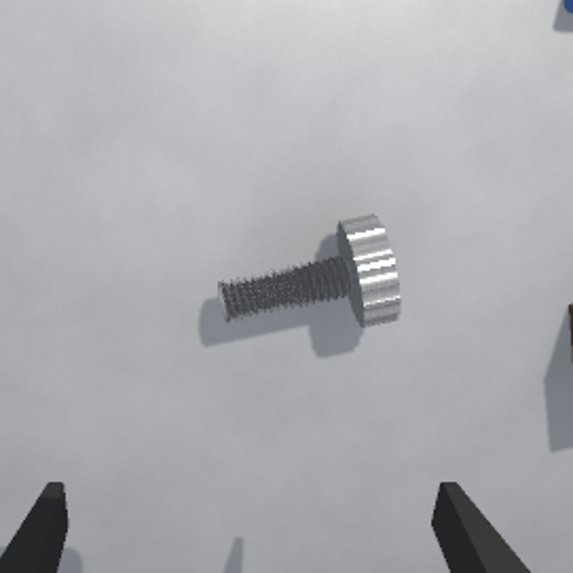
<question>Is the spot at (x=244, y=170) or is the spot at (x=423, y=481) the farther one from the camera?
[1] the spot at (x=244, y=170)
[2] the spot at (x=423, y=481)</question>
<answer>[2]</answer>
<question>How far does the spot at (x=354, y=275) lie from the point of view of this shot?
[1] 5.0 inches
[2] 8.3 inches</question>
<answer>[2]</answer>
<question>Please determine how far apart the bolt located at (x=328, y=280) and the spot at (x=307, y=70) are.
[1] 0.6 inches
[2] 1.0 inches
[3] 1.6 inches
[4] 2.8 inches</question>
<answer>[4]</answer>
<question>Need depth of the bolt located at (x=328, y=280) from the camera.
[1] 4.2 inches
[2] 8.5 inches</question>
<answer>[2]</answer>
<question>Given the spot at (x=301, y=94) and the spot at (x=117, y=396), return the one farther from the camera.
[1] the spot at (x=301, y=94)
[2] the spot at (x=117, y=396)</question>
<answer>[2]</answer>
